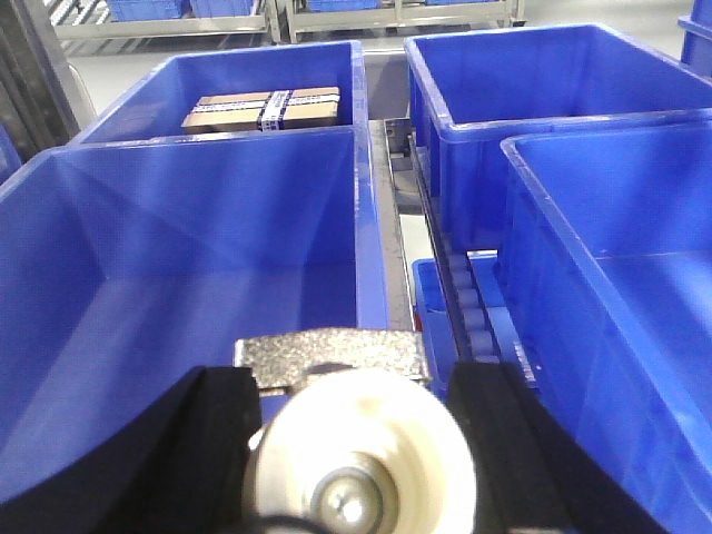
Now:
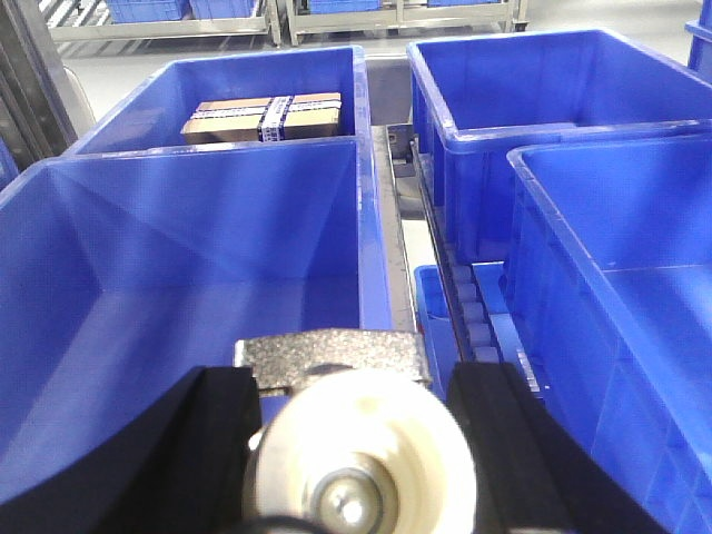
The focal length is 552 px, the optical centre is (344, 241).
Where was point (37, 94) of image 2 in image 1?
[41, 87]
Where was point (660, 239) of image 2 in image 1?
[651, 227]
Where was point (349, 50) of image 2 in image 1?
[348, 45]
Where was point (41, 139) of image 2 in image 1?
[45, 132]
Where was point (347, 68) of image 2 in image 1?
[346, 63]
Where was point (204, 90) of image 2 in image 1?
[204, 85]
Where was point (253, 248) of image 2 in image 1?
[252, 236]
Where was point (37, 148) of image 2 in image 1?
[40, 140]
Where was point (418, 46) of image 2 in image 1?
[415, 41]
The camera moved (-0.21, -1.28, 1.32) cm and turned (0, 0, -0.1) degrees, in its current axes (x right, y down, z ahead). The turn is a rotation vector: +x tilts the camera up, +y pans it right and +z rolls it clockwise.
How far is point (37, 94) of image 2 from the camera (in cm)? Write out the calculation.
Match in image 1: (41, 87)
Lens distortion: small
Without the rotation = (41, 87) rotated by (0, 0, 0.1) degrees = (41, 86)
Disparity in y = 86 − 94 = -8 px, too small to triangulate
Estimated depth ≈ 76.4 cm
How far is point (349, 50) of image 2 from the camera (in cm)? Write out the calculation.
Match in image 1: (348, 45)
Lens distortion: small
Without the rotation = (348, 45) rotated by (0, 0, 0.1) degrees = (348, 45)
Disparity in y = 45 − 50 = -5 px, too small to triangulate
Estimated depth ≈ 98.5 cm
